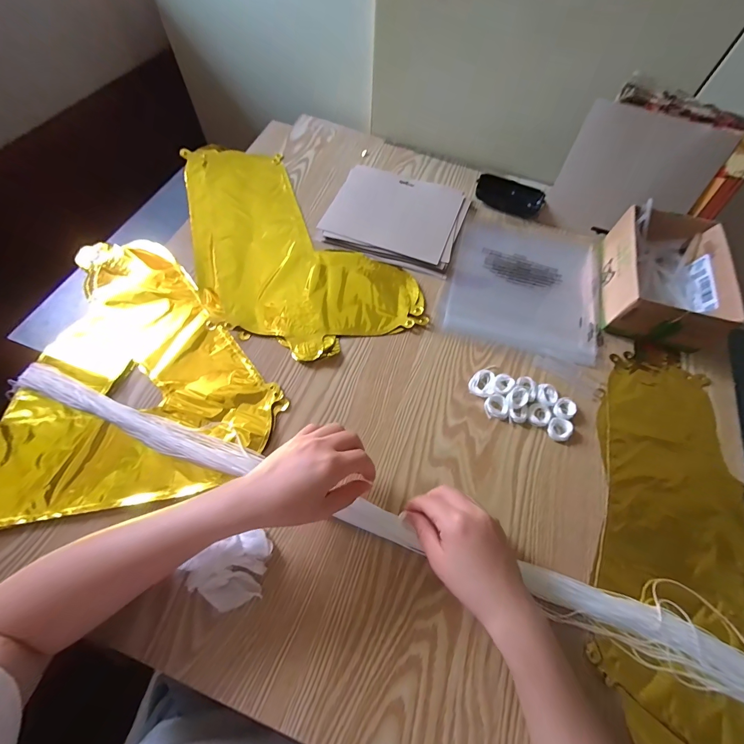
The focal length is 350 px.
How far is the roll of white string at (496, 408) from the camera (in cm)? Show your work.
Opposite edges: (495, 393), (495, 418)
Real size ≈ 3.0 cm
Size in the image = 418 − 393 = 25 px
Depth = focal length × real size ÷ size in the image = 350 × 3.0 ÷ 25 = 42.0 cm
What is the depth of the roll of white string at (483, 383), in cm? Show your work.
Opposite edges: (483, 369), (483, 397)
Real size ≈ 3.5 cm
Size in the image = 397 − 369 = 28 px
Depth = focal length × real size ÷ size in the image = 350 × 3.5 ÷ 28 = 43.8 cm
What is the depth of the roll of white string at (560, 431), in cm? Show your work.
Opposite edges: (546, 429), (574, 429)
Real size ≈ 3.1 cm
Size in the image = 574 − 546 = 28 px
Depth = focal length × real size ÷ size in the image = 350 × 3.1 ÷ 28 = 38.8 cm
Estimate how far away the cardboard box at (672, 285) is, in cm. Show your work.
Opposite edges: (674, 213), (674, 347)
Real size ≈ 18.6 cm
Size in the image = 347 − 213 = 134 px
Depth = focal length × real size ÷ size in the image = 350 × 18.6 ÷ 134 = 48.6 cm
